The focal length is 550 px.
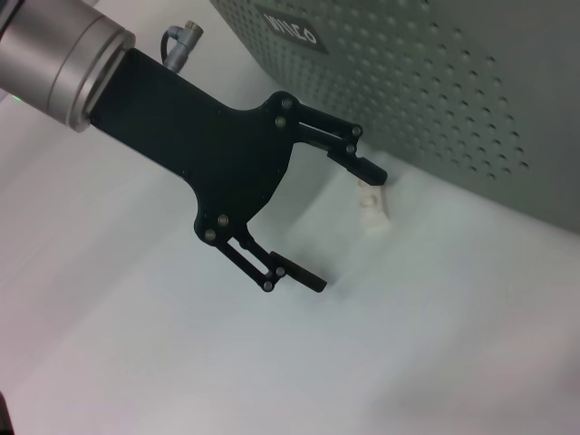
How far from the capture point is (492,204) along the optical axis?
0.296m

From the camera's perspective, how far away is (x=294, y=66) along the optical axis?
0.333 meters

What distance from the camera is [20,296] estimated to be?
481 mm

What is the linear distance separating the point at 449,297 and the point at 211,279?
6.45 inches

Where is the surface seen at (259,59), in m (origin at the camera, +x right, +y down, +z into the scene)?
(-0.027, -0.122, 0.417)

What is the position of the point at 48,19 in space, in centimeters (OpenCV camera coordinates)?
(-9.4, -7.6, 21.0)

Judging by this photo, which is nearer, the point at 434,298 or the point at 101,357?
the point at 434,298

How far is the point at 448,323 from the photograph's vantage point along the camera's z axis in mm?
276

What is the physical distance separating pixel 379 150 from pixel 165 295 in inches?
7.06

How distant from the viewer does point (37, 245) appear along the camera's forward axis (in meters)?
0.509

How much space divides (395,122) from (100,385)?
10.36 inches

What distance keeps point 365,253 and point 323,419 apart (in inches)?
3.74

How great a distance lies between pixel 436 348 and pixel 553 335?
0.174 ft

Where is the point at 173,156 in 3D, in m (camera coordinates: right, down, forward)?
(-0.054, -0.028, 0.243)

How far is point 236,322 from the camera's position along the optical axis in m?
0.344

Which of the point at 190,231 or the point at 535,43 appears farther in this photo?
the point at 190,231

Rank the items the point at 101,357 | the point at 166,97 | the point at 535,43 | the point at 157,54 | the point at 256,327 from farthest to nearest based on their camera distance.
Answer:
the point at 157,54
the point at 101,357
the point at 256,327
the point at 166,97
the point at 535,43

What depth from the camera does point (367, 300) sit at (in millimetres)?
305

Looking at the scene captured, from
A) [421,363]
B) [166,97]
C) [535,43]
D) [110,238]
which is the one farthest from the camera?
[110,238]

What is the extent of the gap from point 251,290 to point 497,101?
0.200 m

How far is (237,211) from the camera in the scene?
0.259 m

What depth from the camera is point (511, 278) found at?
271 mm
